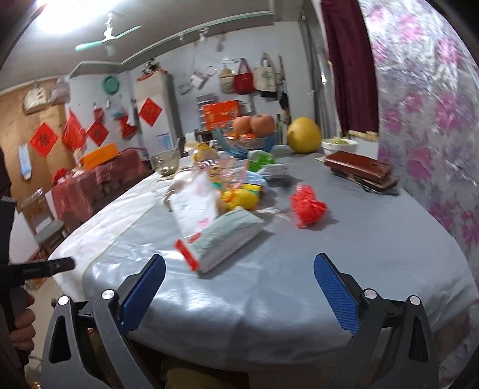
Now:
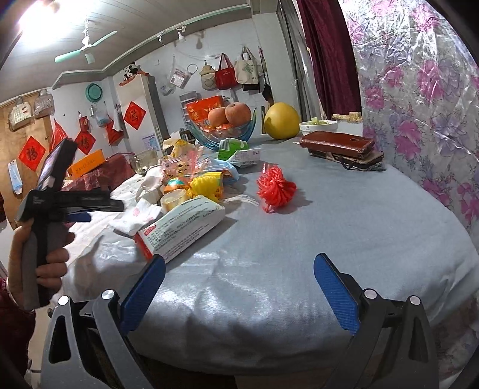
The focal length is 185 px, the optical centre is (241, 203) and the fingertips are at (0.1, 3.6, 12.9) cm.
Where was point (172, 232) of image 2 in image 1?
[217, 242]
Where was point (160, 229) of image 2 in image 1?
[206, 238]
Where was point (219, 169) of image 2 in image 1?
[252, 182]
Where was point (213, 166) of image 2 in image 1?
[245, 177]
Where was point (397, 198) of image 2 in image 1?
[409, 223]
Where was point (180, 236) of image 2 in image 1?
[224, 245]
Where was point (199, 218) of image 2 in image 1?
[241, 230]
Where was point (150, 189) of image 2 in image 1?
[179, 193]
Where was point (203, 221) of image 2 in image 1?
[244, 232]
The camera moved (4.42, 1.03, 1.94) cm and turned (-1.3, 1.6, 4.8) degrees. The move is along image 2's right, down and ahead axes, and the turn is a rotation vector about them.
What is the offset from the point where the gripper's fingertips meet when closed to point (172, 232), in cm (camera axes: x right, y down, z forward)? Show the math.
Match in image 1: (217, 242)
Lens distortion: too large to triangulate
Depth by eye ≈ 18.9 cm
Right of the camera ≈ -7.5 cm
Down from the camera ≈ 3.1 cm
Offset = (right, down, depth) − fingertips = (-7.5, 3.1, 18.9) − (0.1, 3.6, 12.9) = (-7.6, -0.5, 6.0) cm
Between the fingers? no
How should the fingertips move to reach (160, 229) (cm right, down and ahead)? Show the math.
Match in image 1: (206, 238)
Lens distortion: too large to triangulate
Depth by eye ≈ 18.7 cm
Right of the camera ≈ -8.8 cm
Down from the camera ≈ 2.8 cm
Offset = (right, down, depth) − fingertips = (-8.8, 2.8, 18.7) − (0.1, 3.6, 12.9) = (-8.9, -0.8, 5.8) cm
Between the fingers? no
